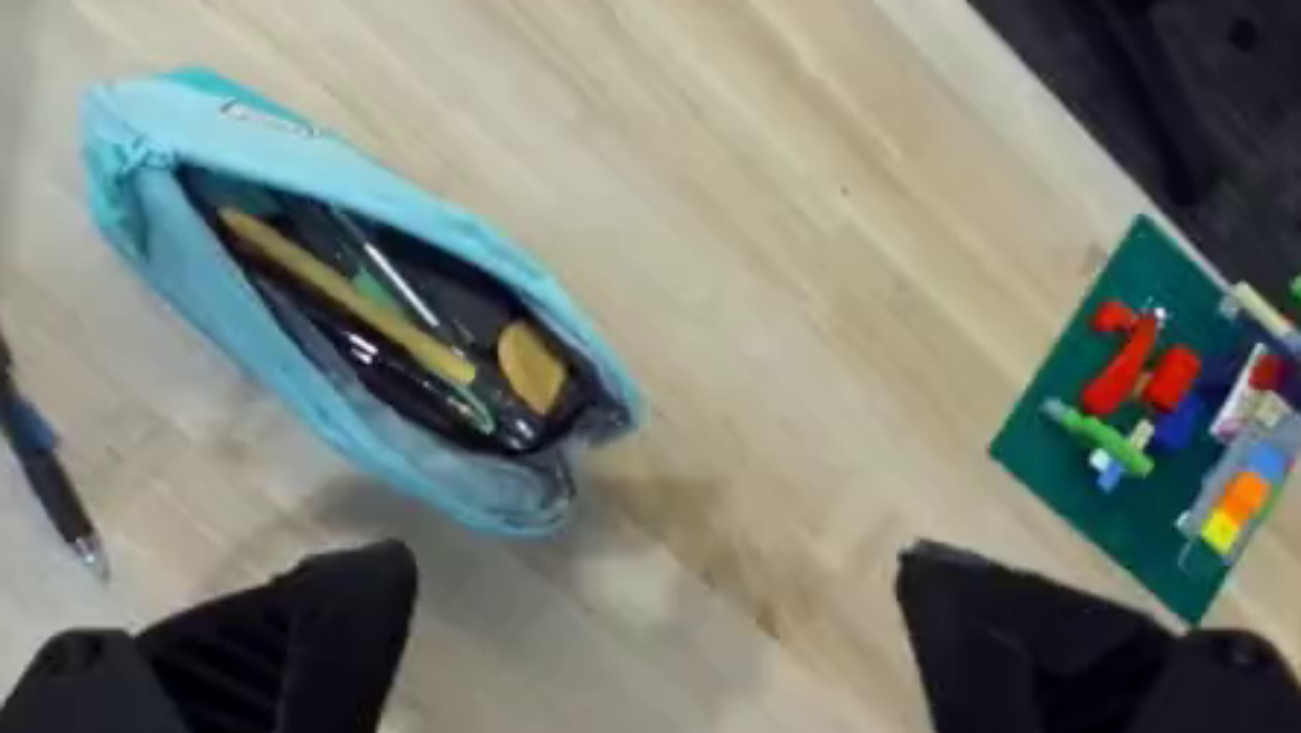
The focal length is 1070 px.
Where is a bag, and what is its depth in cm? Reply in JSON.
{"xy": [191, 145], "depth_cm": 34.8}
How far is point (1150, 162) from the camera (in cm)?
159.1
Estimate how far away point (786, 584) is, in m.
0.510
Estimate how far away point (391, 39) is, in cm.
46.1
